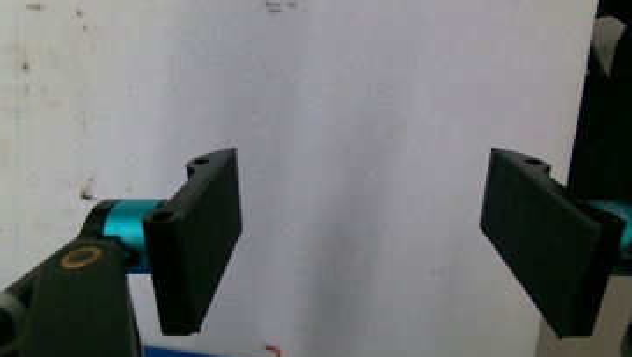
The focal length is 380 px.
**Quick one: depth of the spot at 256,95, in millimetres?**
about 200 mm

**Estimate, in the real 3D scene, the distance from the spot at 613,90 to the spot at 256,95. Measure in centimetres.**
about 31.5 cm

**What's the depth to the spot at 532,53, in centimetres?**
about 18.7 cm

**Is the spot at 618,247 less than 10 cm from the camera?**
yes

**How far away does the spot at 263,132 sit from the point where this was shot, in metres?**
about 0.203 m

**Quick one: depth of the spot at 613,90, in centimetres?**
about 31.9 cm

